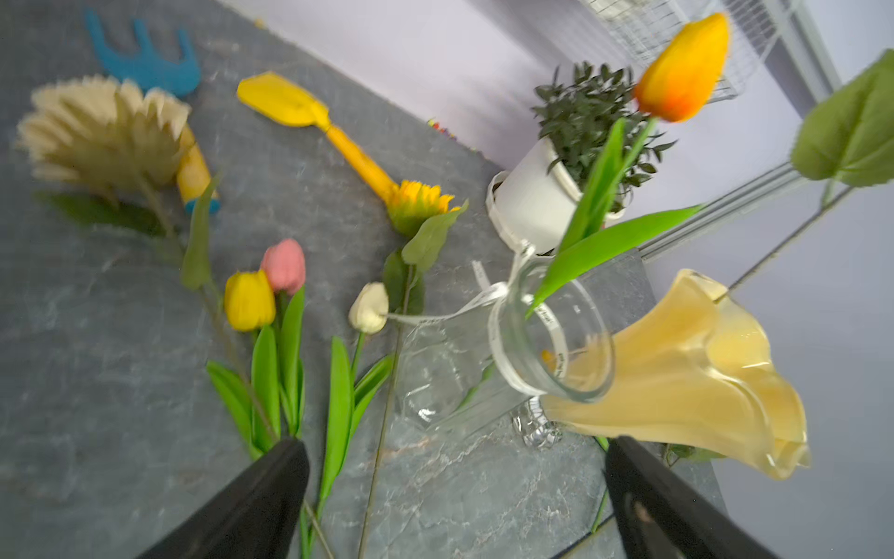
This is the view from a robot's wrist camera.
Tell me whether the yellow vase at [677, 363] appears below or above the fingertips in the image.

The yellow vase at [677, 363] appears above the fingertips in the image.

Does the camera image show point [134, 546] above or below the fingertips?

In the camera image, point [134, 546] is below the fingertips.

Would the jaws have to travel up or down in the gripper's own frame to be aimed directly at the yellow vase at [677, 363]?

Move down.

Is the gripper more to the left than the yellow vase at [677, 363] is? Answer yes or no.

Yes.

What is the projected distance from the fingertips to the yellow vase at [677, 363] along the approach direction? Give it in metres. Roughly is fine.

Something like 0.11 metres.

